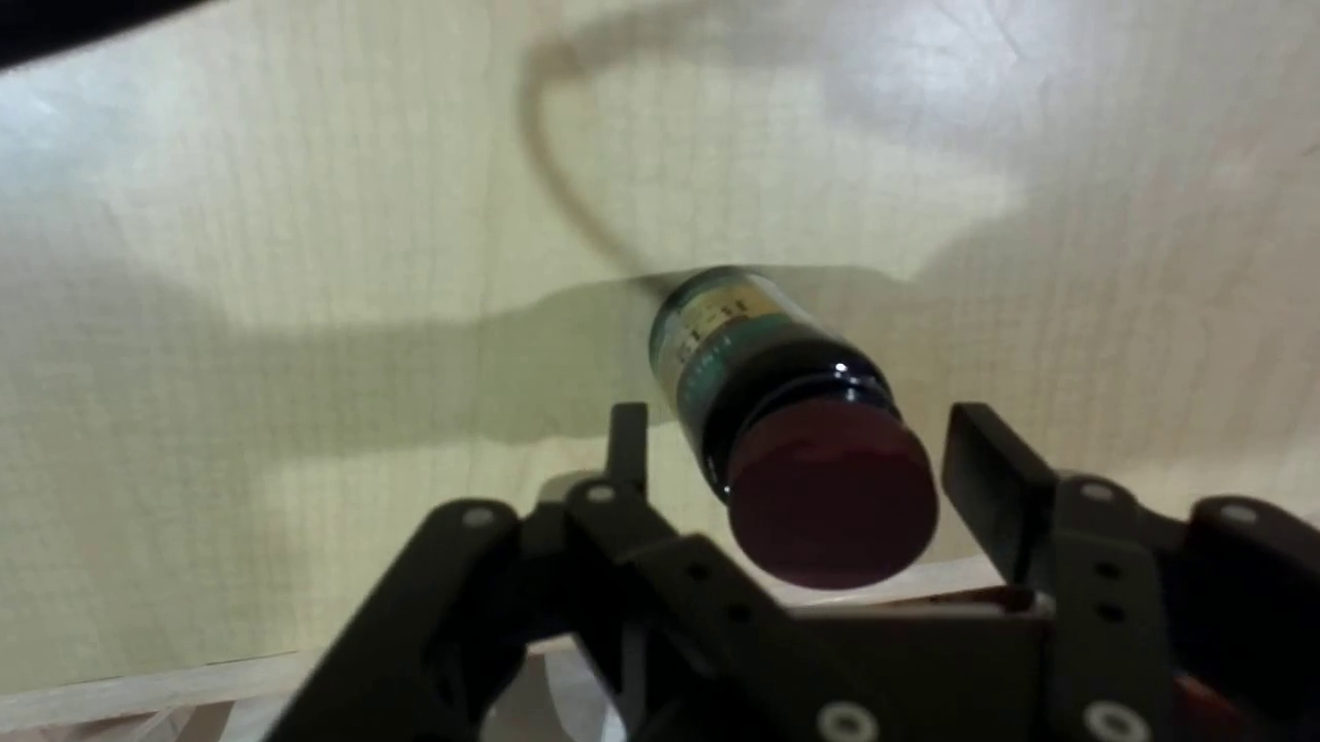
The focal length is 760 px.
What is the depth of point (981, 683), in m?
0.086
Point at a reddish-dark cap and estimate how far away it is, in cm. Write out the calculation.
Location: (831, 485)
Opposite edges: (729, 499), (934, 488)
Apparent size = √((934 - 729)² + (499 - 488)²) = 205 px
Actual size ≈ 4.0 cm
Depth = focal length · actual size / apparent size = 760 · 4.0 / 205 = 14.8 cm
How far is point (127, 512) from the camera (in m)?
0.217
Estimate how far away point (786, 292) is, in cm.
23.0
